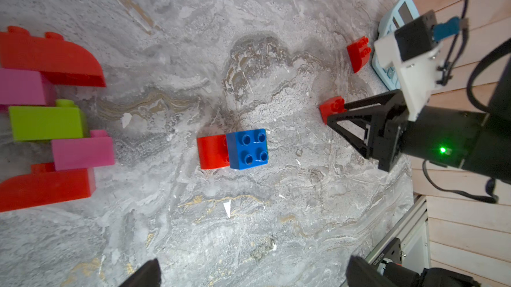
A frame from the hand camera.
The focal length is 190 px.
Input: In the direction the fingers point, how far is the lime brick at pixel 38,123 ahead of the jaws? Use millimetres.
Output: About 54 mm
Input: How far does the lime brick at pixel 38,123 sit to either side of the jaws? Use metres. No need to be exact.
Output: Left: 0.13 m
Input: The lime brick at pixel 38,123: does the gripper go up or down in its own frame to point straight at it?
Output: Up
